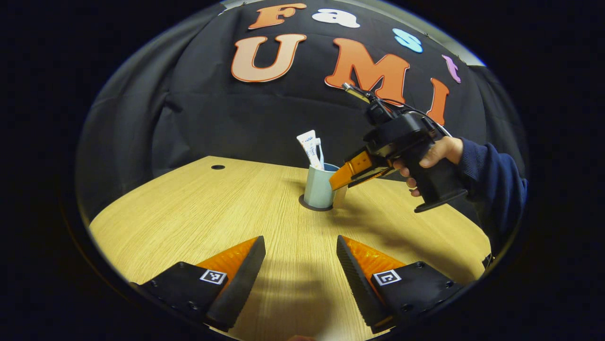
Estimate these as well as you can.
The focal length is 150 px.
Q1. What distance is the surface at [281, 122] from the camera at in m? Number only.
A1. 0.583

Q2. How far is the surface at [412, 210] from where the picture was taken in m? Number only.
A2. 0.417

Q3. What distance is the surface at [202, 197] from the camera at in m? Number only.
A3. 0.313

Q4. How far away does the surface at [210, 158] sit from the point where this was shot in m? Number only.
A4. 0.606

Q5. How far off is the surface at [246, 133] from whoever took this picture in m? Number only.
A5. 0.600

Q6. Along the viewing direction, how far away is the surface at [297, 104] in m? Number only.
A6. 0.551

Q7. Tell me how far into the scene the surface at [258, 192] sits, measured from the camera. Use m. Number only.
A7. 0.410

Q8. Estimate how far the surface at [281, 122] lies from the surface at [246, 133] in the physical scene. Use m. Number only.
A8. 0.163

